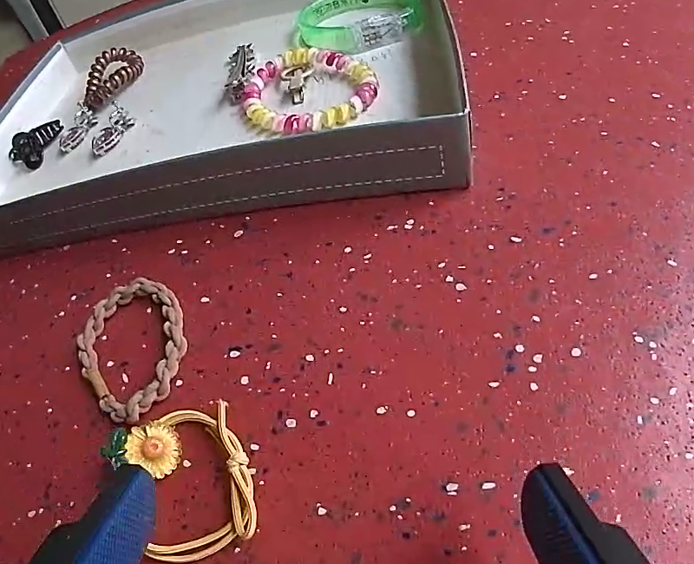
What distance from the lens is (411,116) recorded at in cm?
23.6

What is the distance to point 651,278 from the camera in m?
0.167

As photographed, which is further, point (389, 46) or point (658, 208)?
point (389, 46)

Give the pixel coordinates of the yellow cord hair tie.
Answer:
(212, 485)

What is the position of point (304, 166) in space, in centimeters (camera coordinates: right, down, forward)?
(-1.6, -4.4, 20.1)

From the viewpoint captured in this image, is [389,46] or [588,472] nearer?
[588,472]

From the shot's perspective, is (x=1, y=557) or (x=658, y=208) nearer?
(x=1, y=557)

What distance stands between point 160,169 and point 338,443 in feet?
0.416

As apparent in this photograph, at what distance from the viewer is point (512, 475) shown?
139mm

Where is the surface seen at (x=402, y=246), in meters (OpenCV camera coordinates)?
(0.020, -0.013, 0.197)

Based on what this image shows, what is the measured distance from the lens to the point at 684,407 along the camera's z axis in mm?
138

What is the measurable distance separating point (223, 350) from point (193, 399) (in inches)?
0.80

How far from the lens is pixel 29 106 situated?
0.326 m

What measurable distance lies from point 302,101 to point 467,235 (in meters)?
0.120

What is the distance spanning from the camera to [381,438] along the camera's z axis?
0.154 meters

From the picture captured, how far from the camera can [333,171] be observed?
0.202 metres

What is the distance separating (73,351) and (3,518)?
0.247 feet

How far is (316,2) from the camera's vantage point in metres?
0.310

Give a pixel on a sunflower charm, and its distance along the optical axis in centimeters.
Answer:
(153, 448), 15.9 centimeters
